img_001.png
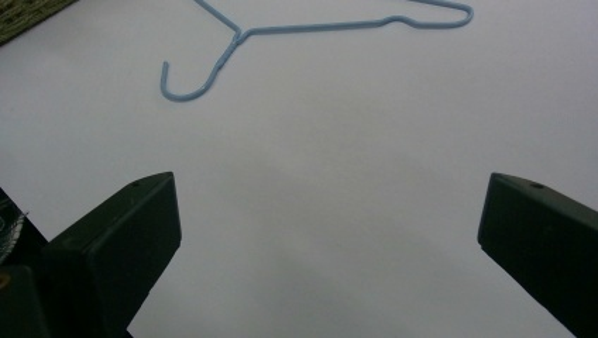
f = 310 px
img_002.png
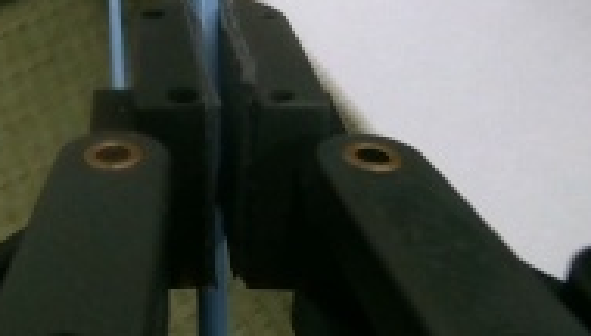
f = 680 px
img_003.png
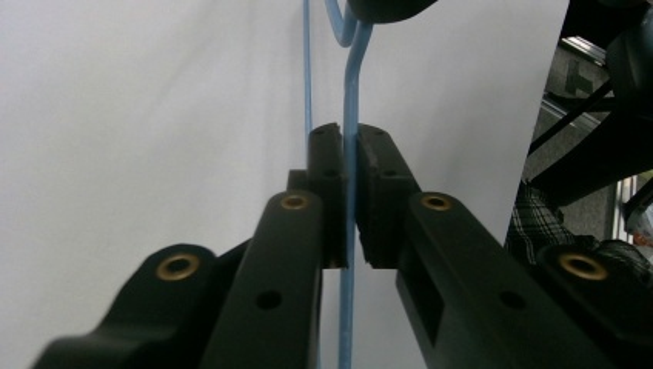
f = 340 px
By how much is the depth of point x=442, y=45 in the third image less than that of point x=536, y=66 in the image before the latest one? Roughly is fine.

14 centimeters

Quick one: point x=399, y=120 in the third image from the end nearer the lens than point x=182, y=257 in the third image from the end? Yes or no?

no

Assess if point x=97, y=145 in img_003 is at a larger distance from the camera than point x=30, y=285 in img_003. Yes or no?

yes

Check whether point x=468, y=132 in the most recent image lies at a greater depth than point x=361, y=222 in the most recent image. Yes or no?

yes

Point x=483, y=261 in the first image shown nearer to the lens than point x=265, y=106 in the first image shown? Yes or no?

yes

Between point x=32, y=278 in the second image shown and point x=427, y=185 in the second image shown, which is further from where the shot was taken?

point x=427, y=185 in the second image shown

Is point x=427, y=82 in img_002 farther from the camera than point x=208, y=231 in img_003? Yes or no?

yes

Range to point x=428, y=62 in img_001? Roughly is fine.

27 centimeters

